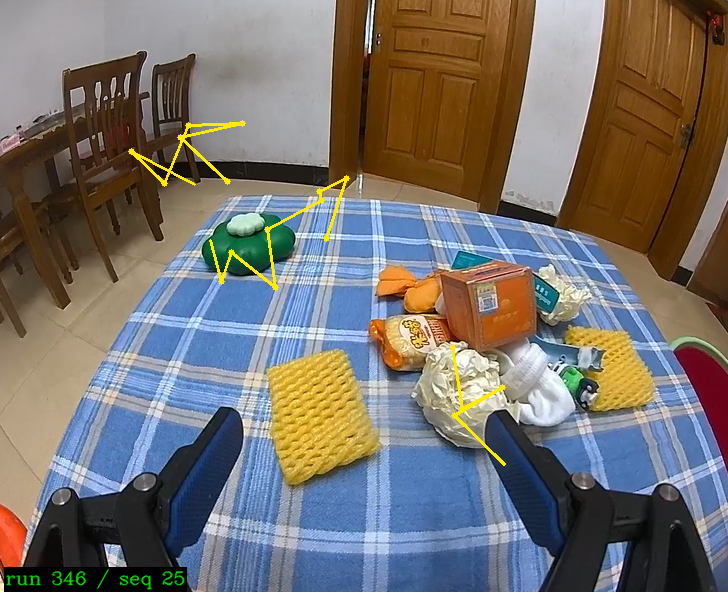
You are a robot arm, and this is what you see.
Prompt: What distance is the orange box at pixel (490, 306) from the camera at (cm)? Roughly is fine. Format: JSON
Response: {"result_cm": 18}

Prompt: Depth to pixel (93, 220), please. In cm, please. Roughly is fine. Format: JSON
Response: {"result_cm": 102}

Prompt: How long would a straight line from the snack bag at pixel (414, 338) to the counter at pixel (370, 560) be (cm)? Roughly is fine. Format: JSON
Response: {"result_cm": 14}

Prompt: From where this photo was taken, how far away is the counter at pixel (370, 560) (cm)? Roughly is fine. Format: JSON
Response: {"result_cm": 13}

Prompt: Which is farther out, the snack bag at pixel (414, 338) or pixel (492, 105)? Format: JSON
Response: {"result": "pixel (492, 105)"}

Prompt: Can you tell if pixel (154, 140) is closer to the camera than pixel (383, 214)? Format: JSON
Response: {"result": false}

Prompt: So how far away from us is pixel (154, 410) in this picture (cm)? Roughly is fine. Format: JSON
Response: {"result_cm": 19}

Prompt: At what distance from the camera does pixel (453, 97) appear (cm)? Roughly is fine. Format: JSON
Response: {"result_cm": 165}

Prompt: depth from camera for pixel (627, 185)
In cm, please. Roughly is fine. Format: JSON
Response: {"result_cm": 155}

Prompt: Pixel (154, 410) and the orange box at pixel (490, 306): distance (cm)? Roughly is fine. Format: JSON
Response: {"result_cm": 23}

